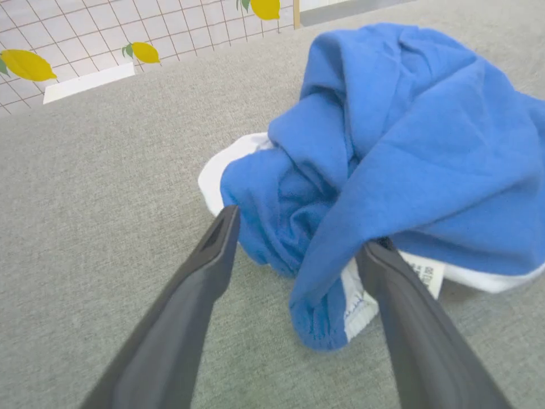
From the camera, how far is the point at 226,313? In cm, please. 14.2 cm
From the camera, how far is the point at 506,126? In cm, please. 11.6 cm
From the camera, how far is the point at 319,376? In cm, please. 12.7 cm
